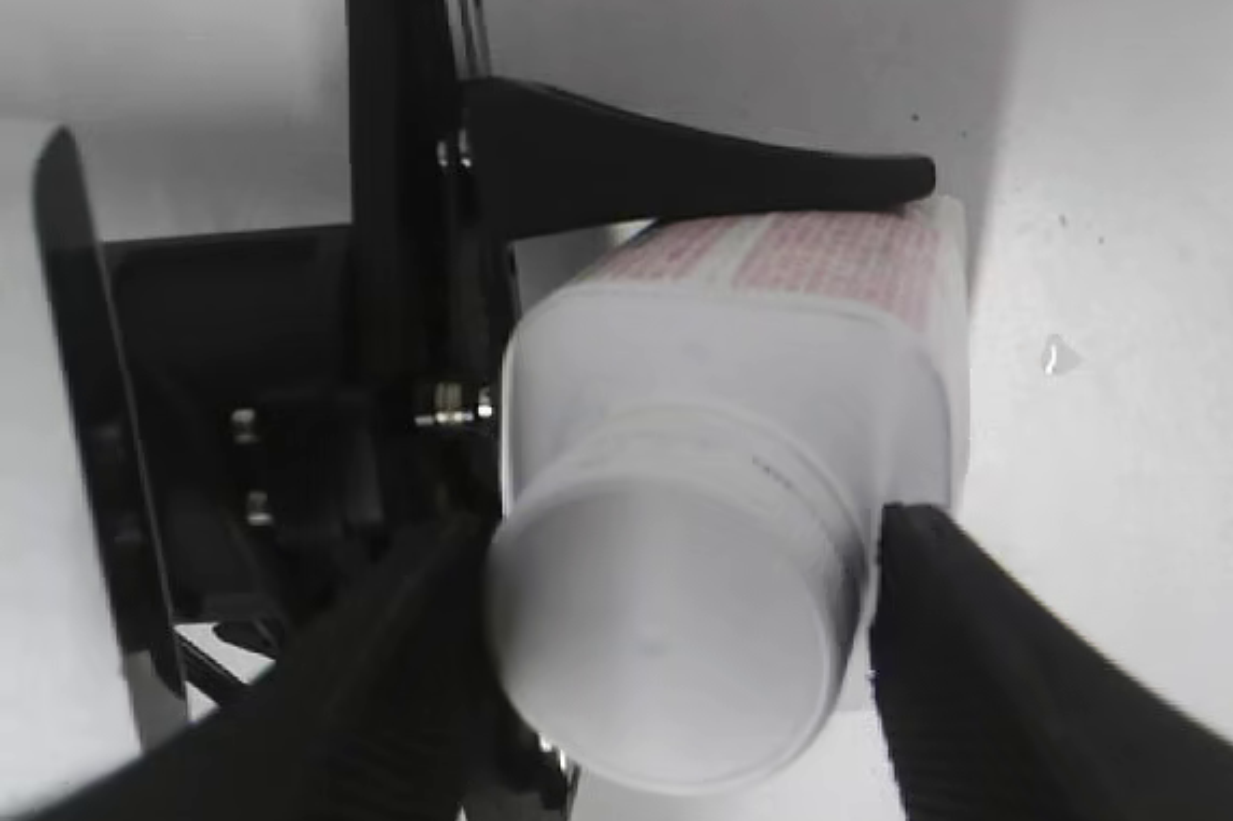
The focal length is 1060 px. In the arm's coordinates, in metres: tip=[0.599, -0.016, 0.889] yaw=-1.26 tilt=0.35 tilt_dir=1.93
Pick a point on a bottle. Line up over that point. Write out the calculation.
Bottle: at (755, 350)
Going straight down, the gripper lands at: (684, 587)
Gap right in the image ~ 0.004 m
Gap up in the image ~ 0.026 m
Image right, in the arm's axes = (cos(yaw), sin(yaw)) = (cos(-1.26), sin(-1.26)) = (0.306, -0.952)
Image up, in the arm's axes = (-sin(yaw), cos(yaw)) = (0.952, 0.306)
Move = gap right * image right + gap up * image up = 0.004 * (0.306, -0.952) + 0.026 * (0.952, 0.306) = (0.026, 0.004) m
Goal = tip + move = (0.599, -0.016) + (0.026, 0.004) = (0.625, -0.012) m
Distance to move = sqrt(0.026**2 + 0.004**2) = 0.026 m
Lined up already (within 0.02 m)? 0.026 >= 0.02, so no
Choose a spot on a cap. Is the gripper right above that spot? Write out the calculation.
Cap: at (671, 632)
Going straight down, the gripper lands at: (684, 587)
Gap right in the image ~ 0.003 m
Gap up in the image ~ 0.007 m, after correcting for the viewing angle (in raw pixels, the point is below the landing spot)
Image right, in the arm's axes = (cos(yaw), sin(yaw)) = (cos(-1.26), sin(-1.26)) = (0.306, -0.952)
Image up, in the arm's axes = (-sin(yaw), cos(yaw)) = (0.952, 0.306)
Move = gap right * image right + gap up * image up = 0.003 * (0.306, -0.952) + 0.007 * (0.952, 0.306) = (0.008, -0.001) m
Goal = tip + move = (0.599, -0.016) + (0.008, -0.001) = (0.607, -0.017) m
Distance to move = sqrt(0.008**2 + (-0.001)**2) = 0.008 m
Lined up (within 0.02 m)? 0.008 < 0.02, so yes
